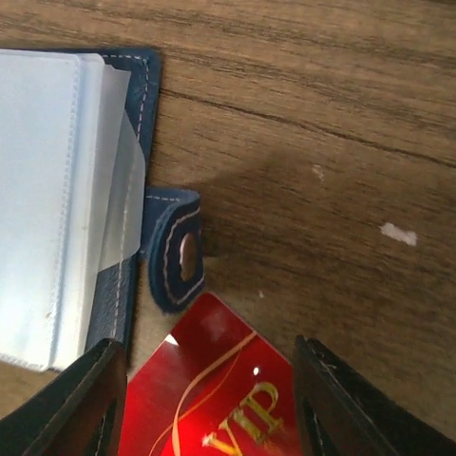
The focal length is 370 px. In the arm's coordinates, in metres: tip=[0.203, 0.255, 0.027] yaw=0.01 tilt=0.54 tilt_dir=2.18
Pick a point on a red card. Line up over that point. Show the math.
Red card: at (214, 375)
Spot straight below the gripper: (222, 346)
Error right in the picture ≈ -0.003 m
Error up in the picture ≈ -0.009 m
Picture right, in the arm's axes = (cos(yaw), sin(yaw)) = (cos(0.01), sin(0.01)) = (1.000, 0.010)
Picture up, in the arm's axes = (-sin(yaw), cos(yaw)) = (-0.010, 1.000)
Move = error right · picture right + error up · picture up = -0.003 · (1.000, 0.010) + (-0.009) · (-0.010, 1.000) = (-0.003, -0.009) m
Target = tip + move = (0.203, 0.255) + (-0.003, -0.009) = (0.200, 0.246) m
Distance to move = √((-0.003)² + (-0.009)²) = 0.009 m
Lined up before the move (within 0.02 m)? 0.009 < 0.02, so yes
